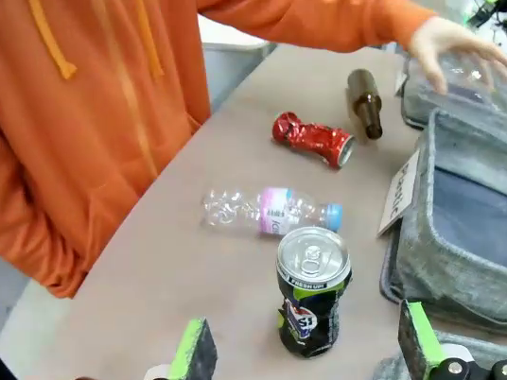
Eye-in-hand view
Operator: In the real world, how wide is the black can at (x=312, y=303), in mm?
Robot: Approx. 49mm.
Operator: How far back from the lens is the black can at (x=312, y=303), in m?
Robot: Approx. 0.258m.
